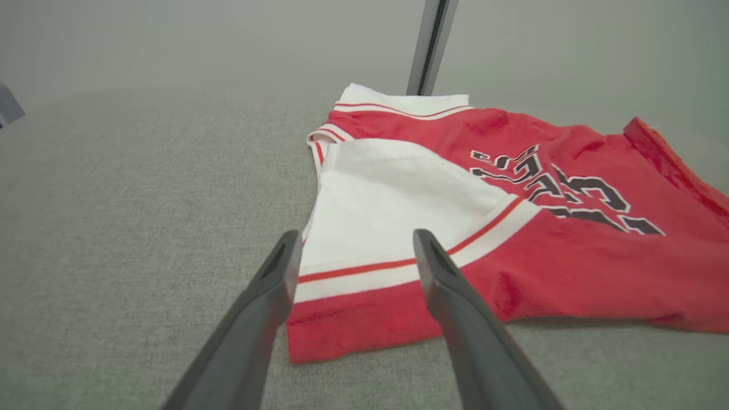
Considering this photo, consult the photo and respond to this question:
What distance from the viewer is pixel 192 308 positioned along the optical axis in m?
0.140

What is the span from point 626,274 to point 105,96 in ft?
1.728

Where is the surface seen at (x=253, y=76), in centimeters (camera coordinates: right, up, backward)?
(-26.8, 33.4, -64.6)

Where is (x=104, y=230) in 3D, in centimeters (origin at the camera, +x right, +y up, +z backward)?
(-16.4, -0.8, -16.7)

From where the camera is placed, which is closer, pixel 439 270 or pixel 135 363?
pixel 439 270

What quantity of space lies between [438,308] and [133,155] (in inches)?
10.60

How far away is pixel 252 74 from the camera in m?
0.642

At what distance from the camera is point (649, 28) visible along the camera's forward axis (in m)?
0.597

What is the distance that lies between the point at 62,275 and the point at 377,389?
0.180m

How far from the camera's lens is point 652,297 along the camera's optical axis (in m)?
0.155

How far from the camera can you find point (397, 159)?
0.197 m

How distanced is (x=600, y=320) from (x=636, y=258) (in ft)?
0.153

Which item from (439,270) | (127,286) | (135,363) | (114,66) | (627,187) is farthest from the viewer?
(114,66)

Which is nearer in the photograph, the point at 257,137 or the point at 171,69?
the point at 257,137

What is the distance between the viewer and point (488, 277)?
6.07 inches

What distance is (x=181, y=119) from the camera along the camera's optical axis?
0.273m

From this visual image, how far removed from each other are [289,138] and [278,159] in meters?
0.037

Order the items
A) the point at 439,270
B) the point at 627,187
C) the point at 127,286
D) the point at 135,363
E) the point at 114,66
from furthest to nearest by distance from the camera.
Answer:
the point at 114,66 → the point at 627,187 → the point at 127,286 → the point at 135,363 → the point at 439,270

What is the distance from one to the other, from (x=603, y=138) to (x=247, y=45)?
2.205 ft

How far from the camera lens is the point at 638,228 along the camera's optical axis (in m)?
0.206

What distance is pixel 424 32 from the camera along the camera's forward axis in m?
0.612

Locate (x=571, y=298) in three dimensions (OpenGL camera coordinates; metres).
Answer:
(0.113, -0.045, -0.150)

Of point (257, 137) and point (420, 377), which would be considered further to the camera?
point (257, 137)
